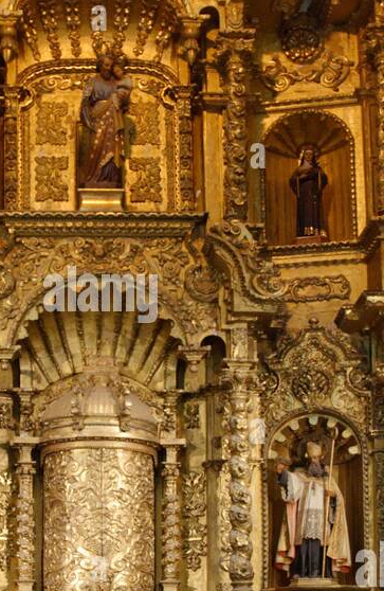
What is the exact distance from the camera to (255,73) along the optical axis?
1882 cm

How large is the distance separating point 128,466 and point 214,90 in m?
4.34

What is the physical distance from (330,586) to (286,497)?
1.06 m

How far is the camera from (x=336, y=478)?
17923 millimetres

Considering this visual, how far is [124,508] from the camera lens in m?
17.4

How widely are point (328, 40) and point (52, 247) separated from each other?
4.10 metres

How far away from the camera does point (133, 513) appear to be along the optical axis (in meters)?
17.4

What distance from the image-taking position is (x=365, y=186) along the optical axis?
1836 cm

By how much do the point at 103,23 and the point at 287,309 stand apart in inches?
151

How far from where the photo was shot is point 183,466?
1798cm

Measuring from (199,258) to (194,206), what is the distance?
30.2 inches

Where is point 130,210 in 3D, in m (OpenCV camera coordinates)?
(-0.67, -0.93, 18.15)

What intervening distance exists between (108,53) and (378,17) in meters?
2.97

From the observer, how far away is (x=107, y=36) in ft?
61.3

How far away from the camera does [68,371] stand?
1823 centimetres

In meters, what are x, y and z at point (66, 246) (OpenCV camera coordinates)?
(-1.35, -0.53, 17.73)

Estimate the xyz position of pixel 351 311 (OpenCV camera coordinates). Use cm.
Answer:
(170, 18, 1783)

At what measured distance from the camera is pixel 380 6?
18.3m
